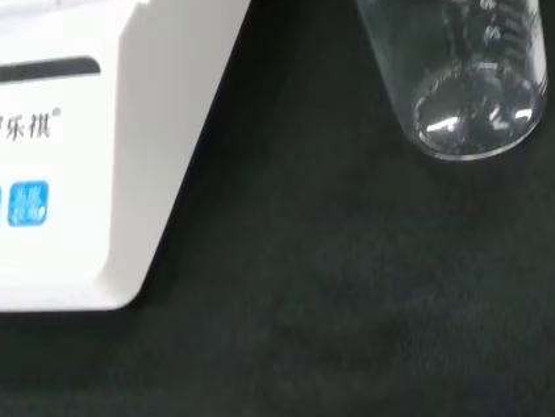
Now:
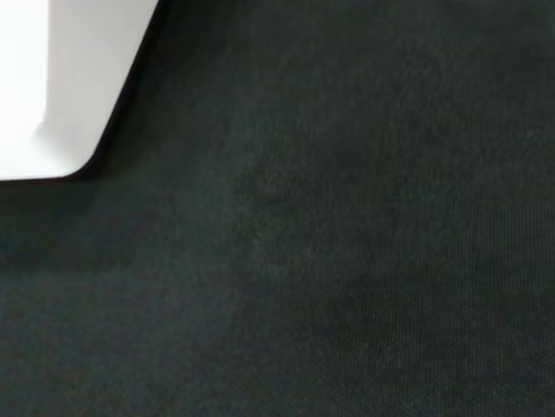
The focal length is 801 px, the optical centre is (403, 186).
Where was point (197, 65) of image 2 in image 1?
[223, 209]
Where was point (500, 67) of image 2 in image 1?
[474, 224]
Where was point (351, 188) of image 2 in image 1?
[354, 322]
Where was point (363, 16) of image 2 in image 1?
[363, 174]
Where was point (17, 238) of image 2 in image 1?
[70, 358]
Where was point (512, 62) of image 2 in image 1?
[483, 220]
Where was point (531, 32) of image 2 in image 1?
[499, 195]
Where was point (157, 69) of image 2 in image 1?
[188, 211]
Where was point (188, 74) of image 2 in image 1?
[216, 217]
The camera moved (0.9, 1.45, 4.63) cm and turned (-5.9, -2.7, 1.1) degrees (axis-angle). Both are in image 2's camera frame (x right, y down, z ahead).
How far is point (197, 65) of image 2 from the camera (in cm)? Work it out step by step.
Same point in image 1: (223, 209)
Lens distortion: small
Corrected for the turn = (223, 209) rotated by (5.9, 2.7, -1.1) degrees = (262, 130)
Shift in x = 262 - 197 = 65 px
Pixels from centre = 262 - 403 = -141 px
Depth = (focal length · move right - pixels from centre · move ahead) / shift = (801 · 0.9 - (-141) · 4.63) / 65 = (720.9 - (-652.83)) / 65 = 1373.73 / 65 = 21.1 cm
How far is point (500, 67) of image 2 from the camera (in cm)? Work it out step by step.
Same point in image 1: (474, 224)
Lens distortion: small
Corrected for the turn = (474, 224) rotated by (5.9, 2.7, -1.1) degrees = (512, 140)
Shift in y = 140 - 67 = 73 px
Pixels from centre = 140 - 186 = -46 px
Depth = (focal length · move down - pixels from centre · move ahead) / shift = (801 · 1.45 - (-46) · 4.63) / 73 = (1161.45 - (-212.98)) / 73 = 1374.43 / 73 = 18.8 cm
